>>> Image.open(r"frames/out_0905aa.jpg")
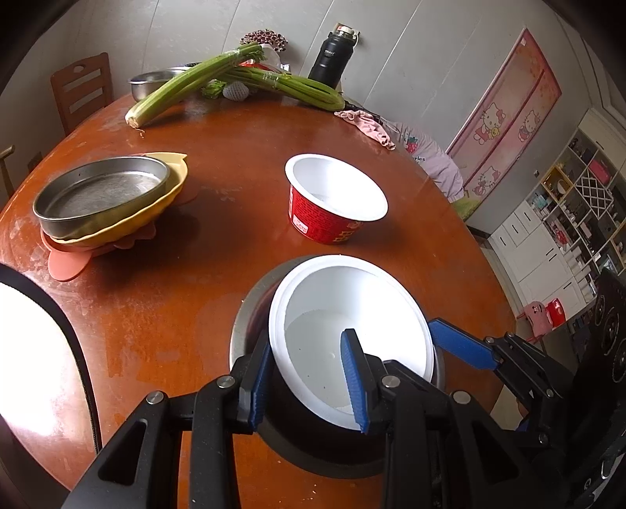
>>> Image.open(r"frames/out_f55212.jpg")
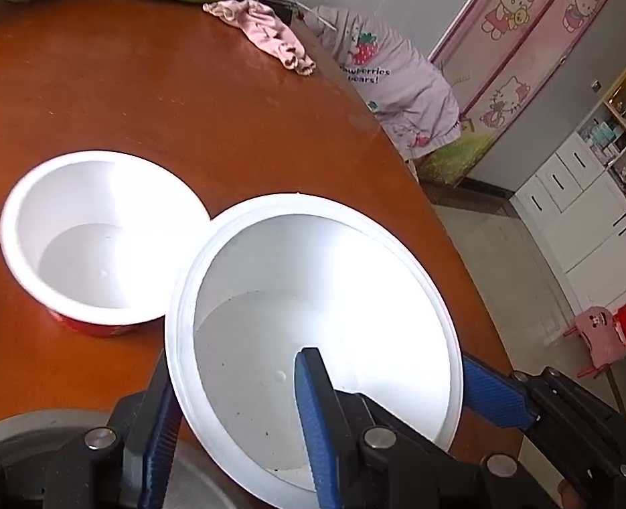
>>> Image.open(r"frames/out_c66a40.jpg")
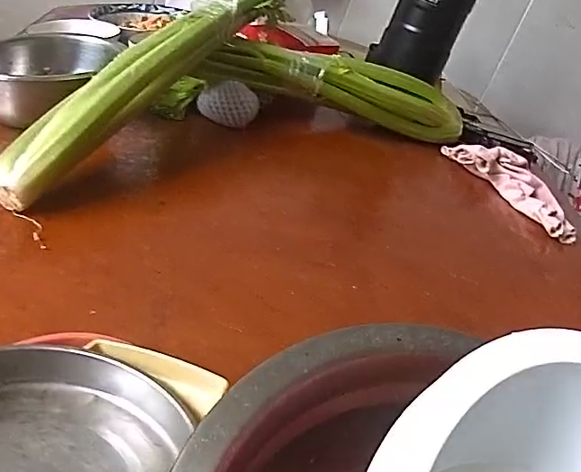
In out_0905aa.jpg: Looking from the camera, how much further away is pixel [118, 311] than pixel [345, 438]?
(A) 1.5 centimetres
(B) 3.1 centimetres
(B) 3.1 centimetres
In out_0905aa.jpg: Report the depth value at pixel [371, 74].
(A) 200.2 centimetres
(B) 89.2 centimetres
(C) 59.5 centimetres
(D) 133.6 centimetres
(B) 89.2 centimetres
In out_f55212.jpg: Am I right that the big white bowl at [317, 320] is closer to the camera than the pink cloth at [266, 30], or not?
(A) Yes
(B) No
(A) Yes
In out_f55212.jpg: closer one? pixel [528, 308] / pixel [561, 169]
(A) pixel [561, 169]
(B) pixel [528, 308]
(B) pixel [528, 308]
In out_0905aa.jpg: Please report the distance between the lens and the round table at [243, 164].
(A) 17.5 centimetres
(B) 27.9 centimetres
(B) 27.9 centimetres
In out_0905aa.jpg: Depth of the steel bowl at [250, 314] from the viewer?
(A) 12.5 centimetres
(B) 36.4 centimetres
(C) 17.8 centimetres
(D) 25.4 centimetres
(A) 12.5 centimetres
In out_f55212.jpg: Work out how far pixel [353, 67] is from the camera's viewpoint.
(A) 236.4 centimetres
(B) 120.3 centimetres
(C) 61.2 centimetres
(B) 120.3 centimetres
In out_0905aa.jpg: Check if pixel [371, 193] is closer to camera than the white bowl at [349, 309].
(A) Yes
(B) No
(B) No
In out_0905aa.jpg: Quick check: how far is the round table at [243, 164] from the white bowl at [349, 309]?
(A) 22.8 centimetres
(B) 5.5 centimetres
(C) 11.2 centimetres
(A) 22.8 centimetres
